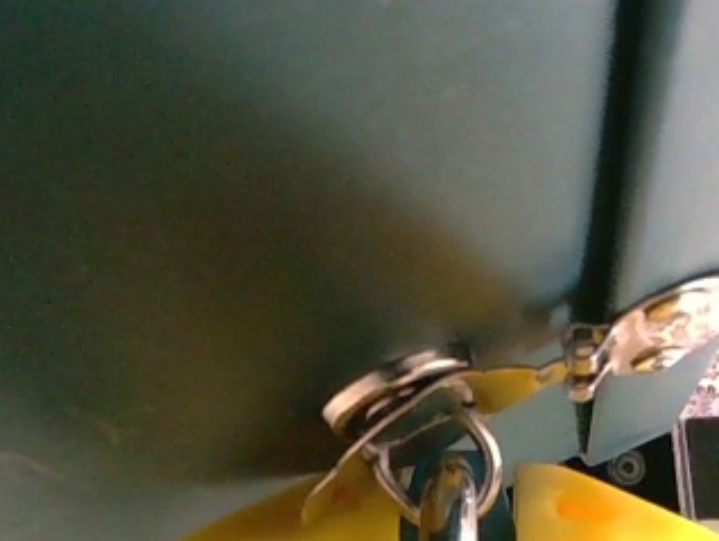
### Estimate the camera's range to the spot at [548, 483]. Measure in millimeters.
approx. 85 mm

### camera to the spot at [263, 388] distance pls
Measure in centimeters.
approx. 7.4 cm

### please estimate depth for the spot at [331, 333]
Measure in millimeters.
approx. 68 mm

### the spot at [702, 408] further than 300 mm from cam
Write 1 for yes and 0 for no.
1

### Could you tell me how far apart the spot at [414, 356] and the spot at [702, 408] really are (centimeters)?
approx. 65.3 cm

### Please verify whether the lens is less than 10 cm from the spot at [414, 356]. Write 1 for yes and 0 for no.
1

